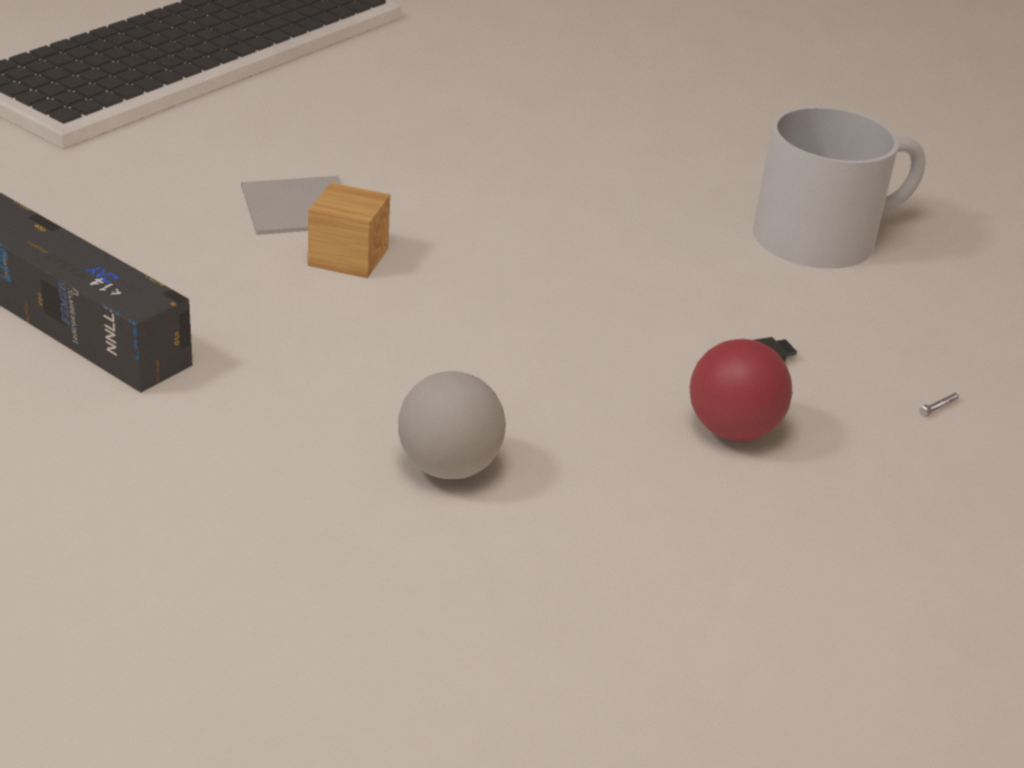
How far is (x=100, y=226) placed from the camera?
1006mm

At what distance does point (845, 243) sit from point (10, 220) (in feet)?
1.73

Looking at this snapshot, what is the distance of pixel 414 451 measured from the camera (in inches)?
31.29

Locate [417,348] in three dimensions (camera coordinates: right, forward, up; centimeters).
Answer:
(-5.6, 91.9, 2.1)

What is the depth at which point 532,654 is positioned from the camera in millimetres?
719

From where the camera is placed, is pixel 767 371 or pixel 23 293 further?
pixel 23 293

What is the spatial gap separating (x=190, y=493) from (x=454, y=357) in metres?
0.19

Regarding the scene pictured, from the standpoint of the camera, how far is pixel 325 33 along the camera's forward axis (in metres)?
1.26

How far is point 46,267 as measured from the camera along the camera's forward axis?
87.3 cm

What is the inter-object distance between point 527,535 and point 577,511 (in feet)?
0.11

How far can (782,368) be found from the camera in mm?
843

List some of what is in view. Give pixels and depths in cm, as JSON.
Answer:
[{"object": "keyboard", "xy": [168, 60], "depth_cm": 118.2}, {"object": "cube", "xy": [348, 230], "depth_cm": 96.2}]

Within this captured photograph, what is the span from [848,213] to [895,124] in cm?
25.3

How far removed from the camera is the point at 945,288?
1.02m

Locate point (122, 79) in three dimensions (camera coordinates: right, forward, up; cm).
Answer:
(-29.0, 115.2, 22.7)

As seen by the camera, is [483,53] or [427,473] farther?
[483,53]

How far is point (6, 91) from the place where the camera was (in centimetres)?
111.8

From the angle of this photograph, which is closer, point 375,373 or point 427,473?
point 427,473
